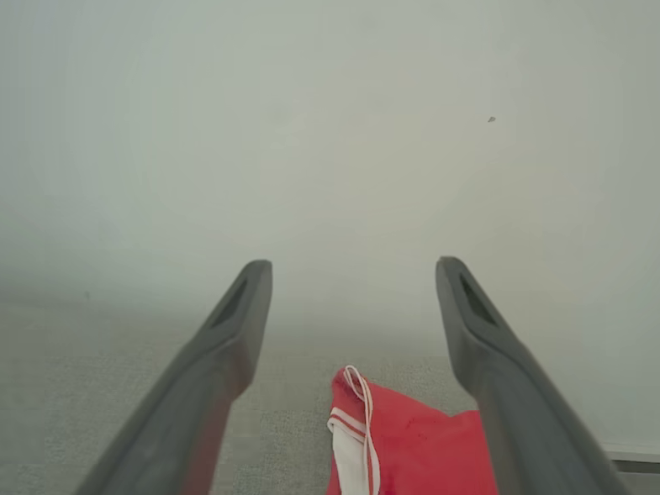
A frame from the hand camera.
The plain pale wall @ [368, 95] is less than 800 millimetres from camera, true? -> Yes.
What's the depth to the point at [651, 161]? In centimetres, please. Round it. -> 39
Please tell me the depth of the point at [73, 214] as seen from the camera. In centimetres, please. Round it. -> 46
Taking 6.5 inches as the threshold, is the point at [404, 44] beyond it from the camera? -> Yes.
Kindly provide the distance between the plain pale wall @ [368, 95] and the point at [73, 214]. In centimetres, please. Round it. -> 33
